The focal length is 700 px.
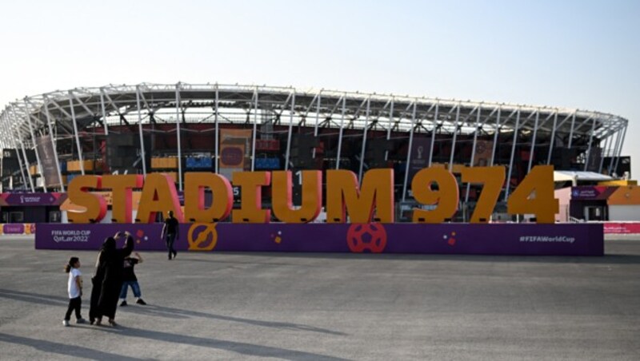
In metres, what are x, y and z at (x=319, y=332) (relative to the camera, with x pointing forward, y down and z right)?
(11.73, 2.55, -0.01)

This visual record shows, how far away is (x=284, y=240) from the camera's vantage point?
31.3m

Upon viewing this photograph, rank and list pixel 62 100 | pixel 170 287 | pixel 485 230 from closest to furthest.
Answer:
1. pixel 170 287
2. pixel 485 230
3. pixel 62 100

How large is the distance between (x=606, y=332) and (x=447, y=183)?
18770 mm

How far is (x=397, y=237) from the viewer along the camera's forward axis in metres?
30.1

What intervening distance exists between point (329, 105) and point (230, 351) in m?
66.3

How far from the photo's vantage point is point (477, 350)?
1024cm

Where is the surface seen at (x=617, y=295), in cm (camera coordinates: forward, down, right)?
(1605, 263, 680)

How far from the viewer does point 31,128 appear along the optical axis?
74.6m

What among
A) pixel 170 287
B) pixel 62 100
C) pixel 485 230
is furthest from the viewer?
pixel 62 100

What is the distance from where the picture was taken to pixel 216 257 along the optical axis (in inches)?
1103

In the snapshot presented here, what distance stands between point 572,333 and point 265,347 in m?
5.04

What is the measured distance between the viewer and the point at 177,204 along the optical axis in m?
33.2

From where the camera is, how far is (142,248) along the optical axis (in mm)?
33094

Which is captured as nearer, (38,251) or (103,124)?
(38,251)

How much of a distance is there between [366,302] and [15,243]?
1260 inches

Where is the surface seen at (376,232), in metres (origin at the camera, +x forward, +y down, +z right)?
(30.20, 2.26, 2.43)

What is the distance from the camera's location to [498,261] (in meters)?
25.4

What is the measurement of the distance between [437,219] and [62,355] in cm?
2180

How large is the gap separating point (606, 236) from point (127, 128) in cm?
5037

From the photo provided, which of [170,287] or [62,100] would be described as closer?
[170,287]

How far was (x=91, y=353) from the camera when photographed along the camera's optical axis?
1028cm

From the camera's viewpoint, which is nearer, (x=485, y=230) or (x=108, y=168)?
(x=485, y=230)
